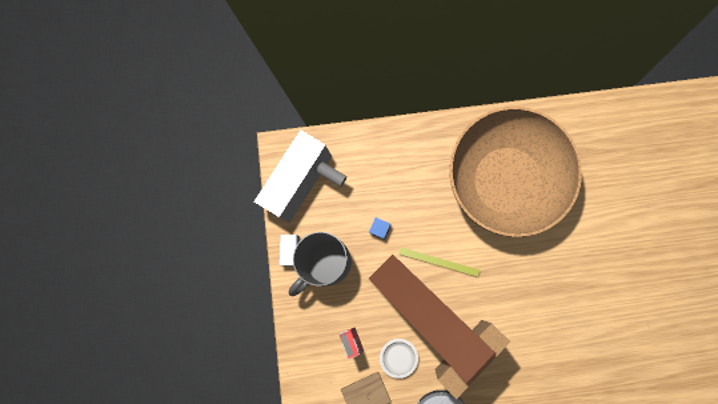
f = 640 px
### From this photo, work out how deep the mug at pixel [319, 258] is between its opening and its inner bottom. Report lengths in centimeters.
9.9cm

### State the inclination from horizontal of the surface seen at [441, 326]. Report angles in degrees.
39 degrees

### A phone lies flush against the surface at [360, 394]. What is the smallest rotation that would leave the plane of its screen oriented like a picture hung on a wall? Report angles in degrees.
89 degrees

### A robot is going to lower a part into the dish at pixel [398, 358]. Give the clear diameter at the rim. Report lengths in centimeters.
4.9cm

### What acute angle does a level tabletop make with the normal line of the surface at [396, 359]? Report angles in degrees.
90 degrees

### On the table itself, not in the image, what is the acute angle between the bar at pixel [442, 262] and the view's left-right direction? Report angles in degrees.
17 degrees

